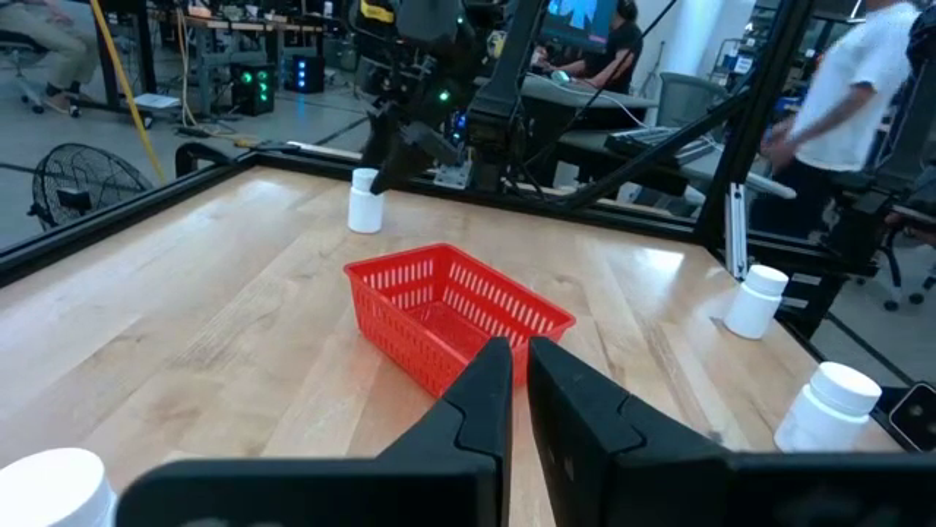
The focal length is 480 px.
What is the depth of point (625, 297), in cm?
53.3
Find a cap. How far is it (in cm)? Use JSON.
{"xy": [846, 388], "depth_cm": 30.6}
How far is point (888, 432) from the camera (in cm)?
38.4
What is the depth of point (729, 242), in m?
0.682
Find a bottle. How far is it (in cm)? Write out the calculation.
Pixel: (758, 297)
Edges: (740, 335), (772, 270)
Apparent size = sqrt((772 - 740)**2 + (335 - 270)**2) = 72 px
Actual size ~ 7.5 cm
Distance from the camera = focal length * actual size / apparent size = 480 * 7.5 / 72 = 50.0 cm
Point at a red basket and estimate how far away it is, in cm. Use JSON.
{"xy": [436, 302], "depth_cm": 44.8}
